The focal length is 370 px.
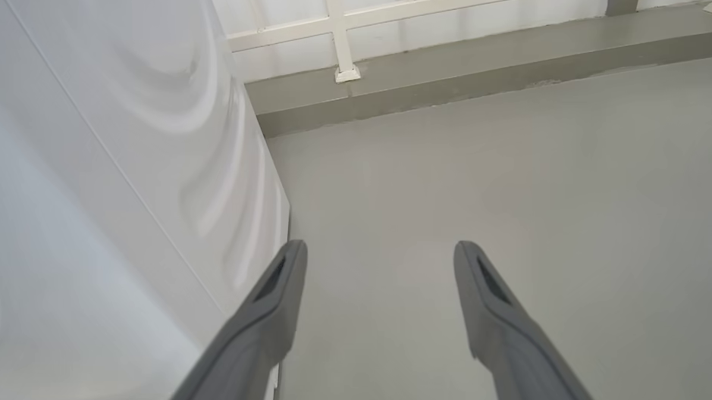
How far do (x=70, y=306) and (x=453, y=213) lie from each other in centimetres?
56.1

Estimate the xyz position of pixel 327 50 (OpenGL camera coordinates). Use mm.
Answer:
(-77, 406, -995)

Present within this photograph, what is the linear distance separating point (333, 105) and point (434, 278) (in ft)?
1.747

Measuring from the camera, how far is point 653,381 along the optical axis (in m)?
0.413

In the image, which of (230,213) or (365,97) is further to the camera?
(365,97)

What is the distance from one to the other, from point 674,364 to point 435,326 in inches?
11.21

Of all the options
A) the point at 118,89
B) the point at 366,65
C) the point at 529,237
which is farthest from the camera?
the point at 366,65

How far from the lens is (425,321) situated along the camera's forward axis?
53.1 cm

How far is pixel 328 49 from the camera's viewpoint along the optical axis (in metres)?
0.995

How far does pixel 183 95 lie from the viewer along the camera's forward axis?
1.210 feet

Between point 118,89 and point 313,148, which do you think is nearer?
point 118,89

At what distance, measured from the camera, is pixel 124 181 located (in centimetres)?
26.3

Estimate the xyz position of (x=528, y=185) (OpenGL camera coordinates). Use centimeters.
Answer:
(32.5, 2.6, -68.7)

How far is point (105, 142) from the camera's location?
249 millimetres

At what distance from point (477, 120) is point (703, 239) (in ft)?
1.605

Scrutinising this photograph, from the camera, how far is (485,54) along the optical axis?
98.9cm

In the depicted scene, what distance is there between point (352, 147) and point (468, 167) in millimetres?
285

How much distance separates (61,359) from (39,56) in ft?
0.853

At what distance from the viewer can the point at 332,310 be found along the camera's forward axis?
575 millimetres

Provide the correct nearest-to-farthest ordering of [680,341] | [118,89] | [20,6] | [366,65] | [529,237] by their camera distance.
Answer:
[20,6], [118,89], [680,341], [529,237], [366,65]

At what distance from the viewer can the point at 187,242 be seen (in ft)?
1.084

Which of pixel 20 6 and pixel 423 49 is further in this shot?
pixel 423 49

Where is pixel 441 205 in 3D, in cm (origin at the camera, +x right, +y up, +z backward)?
(16.1, -1.1, -69.7)
